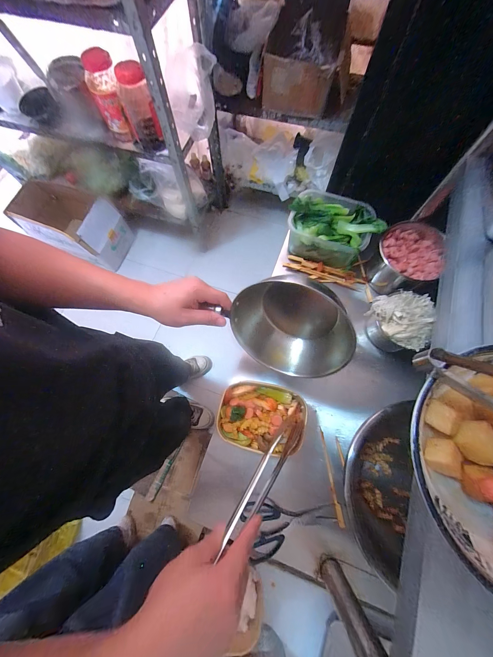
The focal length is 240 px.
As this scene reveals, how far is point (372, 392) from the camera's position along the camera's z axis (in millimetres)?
531

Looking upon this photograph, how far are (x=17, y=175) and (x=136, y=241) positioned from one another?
68.6cm

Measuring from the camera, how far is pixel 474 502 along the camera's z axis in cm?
24.2

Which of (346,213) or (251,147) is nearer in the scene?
(346,213)

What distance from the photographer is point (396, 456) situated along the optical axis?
18.72 inches

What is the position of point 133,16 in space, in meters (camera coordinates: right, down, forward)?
(-0.300, -0.826, 0.627)

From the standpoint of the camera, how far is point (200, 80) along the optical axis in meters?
0.997

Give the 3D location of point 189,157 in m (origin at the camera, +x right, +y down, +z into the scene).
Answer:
(-0.328, -0.987, 1.368)

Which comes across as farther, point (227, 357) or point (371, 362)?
point (227, 357)

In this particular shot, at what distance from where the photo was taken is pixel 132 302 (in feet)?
1.108

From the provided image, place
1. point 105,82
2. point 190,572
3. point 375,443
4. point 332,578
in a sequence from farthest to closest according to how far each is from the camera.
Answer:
1. point 105,82
2. point 375,443
3. point 332,578
4. point 190,572

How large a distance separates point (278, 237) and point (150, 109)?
110.8cm

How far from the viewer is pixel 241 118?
5.030ft

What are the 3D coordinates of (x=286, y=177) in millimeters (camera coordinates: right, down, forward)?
(238, -900, 1415)

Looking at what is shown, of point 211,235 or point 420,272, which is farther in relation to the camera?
point 211,235

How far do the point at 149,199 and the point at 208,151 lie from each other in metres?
0.434

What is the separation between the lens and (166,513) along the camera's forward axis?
1.113 meters

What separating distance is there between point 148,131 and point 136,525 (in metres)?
1.674

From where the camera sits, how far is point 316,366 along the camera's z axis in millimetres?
391

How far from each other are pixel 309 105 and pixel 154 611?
1.515 meters

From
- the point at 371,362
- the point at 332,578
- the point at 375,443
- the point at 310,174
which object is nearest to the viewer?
the point at 332,578

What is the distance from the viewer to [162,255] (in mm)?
1731

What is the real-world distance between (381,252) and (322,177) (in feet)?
3.548
